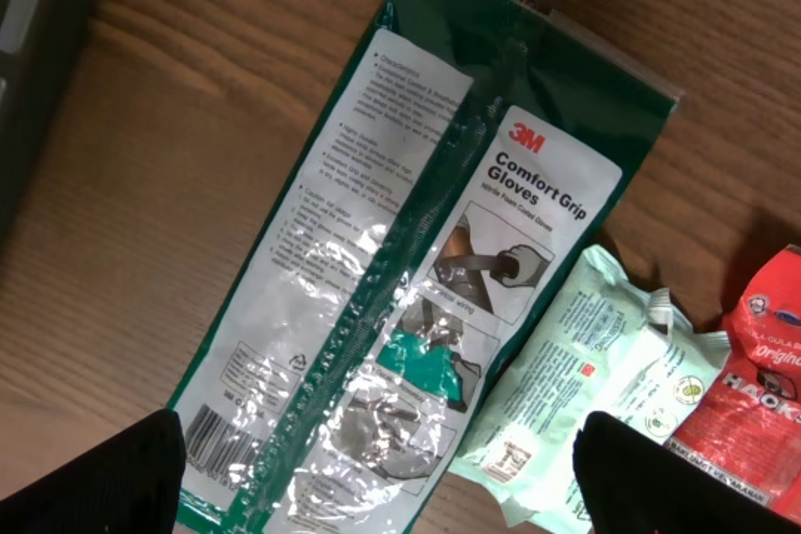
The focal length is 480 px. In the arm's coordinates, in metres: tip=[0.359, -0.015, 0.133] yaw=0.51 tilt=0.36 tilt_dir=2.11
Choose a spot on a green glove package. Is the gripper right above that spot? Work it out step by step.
Green glove package: pixel (482, 138)
Spot straight below the gripper: (376, 313)
Error right in the picture ≈ 0.045 m
Error up in the picture ≈ 0.079 m
Picture right, in the arm's axes = (cos(yaw), sin(yaw)) = (cos(0.51), sin(0.51)) = (0.873, 0.488)
Picture up, in the arm's axes = (-sin(yaw), cos(yaw)) = (-0.488, 0.873)
Move = error right × picture right + error up × picture up = 0.045 × (0.873, 0.488) + 0.079 × (-0.488, 0.873) = (0.001, 0.091) m
Goal = tip + move = (0.359, -0.015) + (0.001, 0.091) = (0.360, 0.076) m
Distance to move = √(0.001² + 0.091²) = 0.091 m
Lined up (within 0.02 m)? 0.091 ≥ 0.02, so no
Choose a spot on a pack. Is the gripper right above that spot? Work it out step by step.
Pack: pixel (614, 358)
Spot straight below the gripper: (376, 313)
Error right in the picture ≈ 0.105 m
Error up in the picture ≈ -0.017 m
Picture right, in the arm's axes = (cos(yaw), sin(yaw)) = (cos(0.51), sin(0.51)) = (0.873, 0.488)
Picture up, in the arm's axes = (-sin(yaw), cos(yaw)) = (-0.488, 0.873)
Move = error right × picture right + error up × picture up = 0.105 × (0.873, 0.488) + (-0.017) × (-0.488, 0.873) = (0.100, 0.036) m
Goal = tip + move = (0.359, -0.015) + (0.100, 0.036) = (0.459, 0.021) m
Distance to move = √(0.100² + 0.036²) = 0.106 m
Lined up (within 0.02 m)? 0.106 ≥ 0.02, so no
